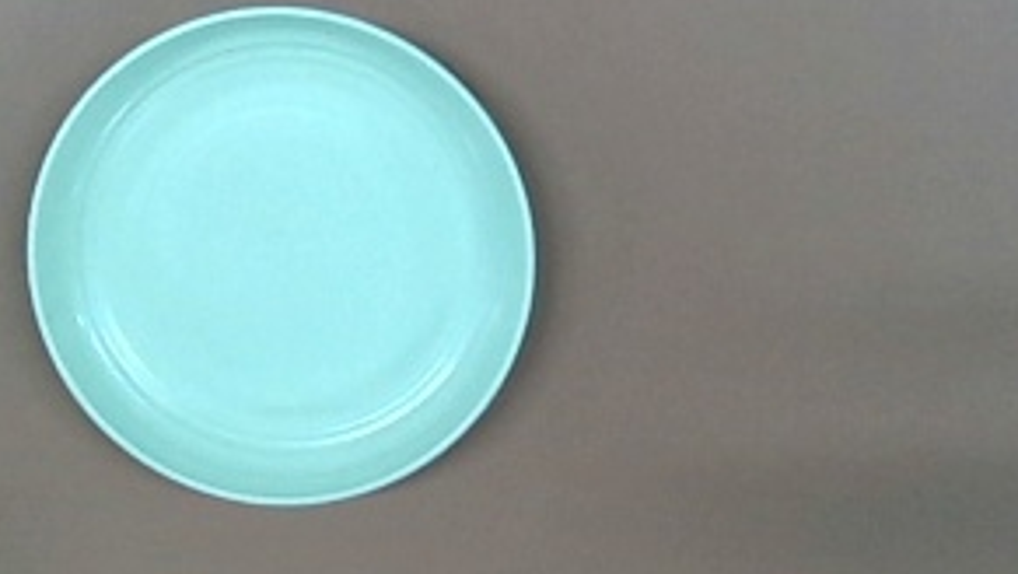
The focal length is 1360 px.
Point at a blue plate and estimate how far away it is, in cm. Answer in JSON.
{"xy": [281, 232], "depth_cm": 54.9}
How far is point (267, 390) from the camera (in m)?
0.561
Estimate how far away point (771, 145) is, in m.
0.543
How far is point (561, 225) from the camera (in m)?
0.550
